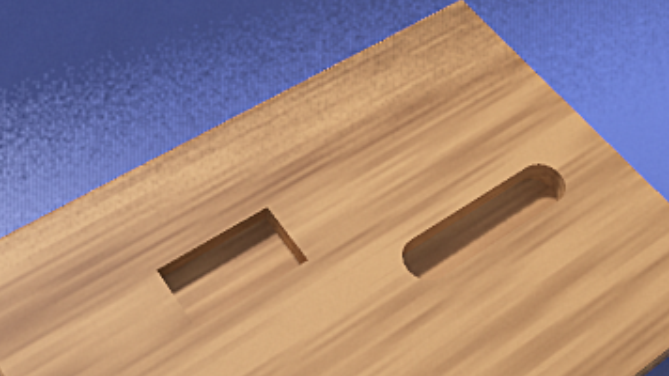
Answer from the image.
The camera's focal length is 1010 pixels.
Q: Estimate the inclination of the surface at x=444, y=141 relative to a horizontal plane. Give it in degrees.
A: 0 degrees
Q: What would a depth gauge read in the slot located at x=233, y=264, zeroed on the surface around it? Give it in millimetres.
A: 4 mm
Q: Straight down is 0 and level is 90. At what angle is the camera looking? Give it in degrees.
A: 32 degrees
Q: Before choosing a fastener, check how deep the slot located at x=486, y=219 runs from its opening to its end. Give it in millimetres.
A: 5 mm
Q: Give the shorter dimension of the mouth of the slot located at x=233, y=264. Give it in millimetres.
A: 11 mm
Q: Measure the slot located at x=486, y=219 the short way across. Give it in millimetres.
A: 8 mm
